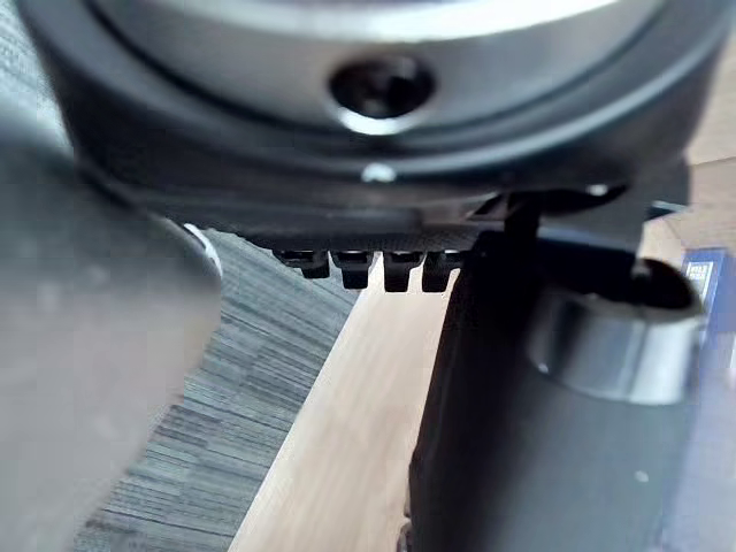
**Give the depth of point column 266, row 122 relative to the camera. Reply in plain English.**
The distance between the camera and point column 266, row 122 comes out to 5 centimetres.

**How far does the camera sit from point column 250, row 385? Reply in plain English.**
Point column 250, row 385 lies at roughly 63 centimetres from the camera.

**How far into the scene is point column 138, row 343, counting from the camera? Reply in plain English.**
The camera sees point column 138, row 343 at a depth of 8 centimetres.

